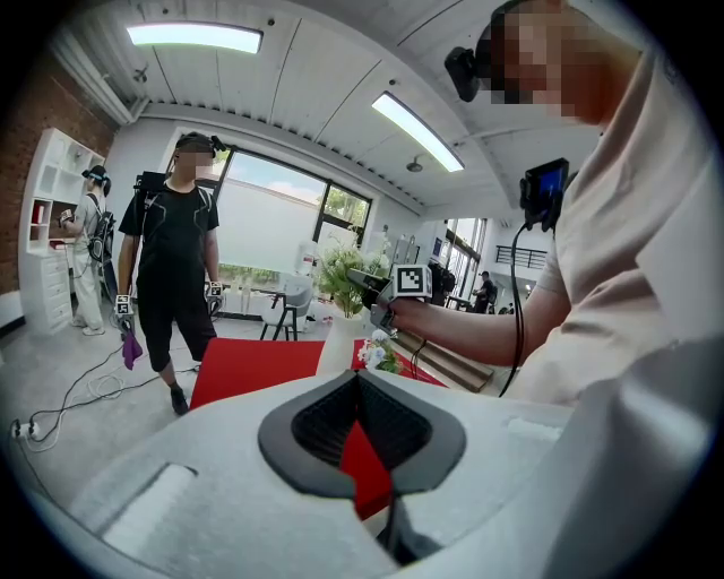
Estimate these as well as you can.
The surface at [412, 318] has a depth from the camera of 350 millimeters.
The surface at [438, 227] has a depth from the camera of 4008 millimeters.
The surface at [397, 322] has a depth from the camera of 367 millimeters.
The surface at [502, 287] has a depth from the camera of 3991 millimeters.
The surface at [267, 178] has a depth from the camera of 2346 millimeters.
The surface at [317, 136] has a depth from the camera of 1995 millimeters.
